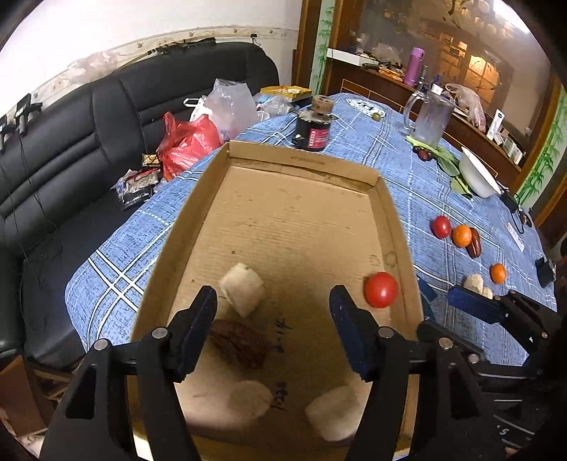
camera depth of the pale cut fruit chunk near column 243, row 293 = 14.2 cm
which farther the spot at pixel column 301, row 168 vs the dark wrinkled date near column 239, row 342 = the spot at pixel column 301, row 168
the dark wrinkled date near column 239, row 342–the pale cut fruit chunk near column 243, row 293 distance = 3.4 cm
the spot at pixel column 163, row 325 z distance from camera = 14.1 cm
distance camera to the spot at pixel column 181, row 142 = 63.9 cm
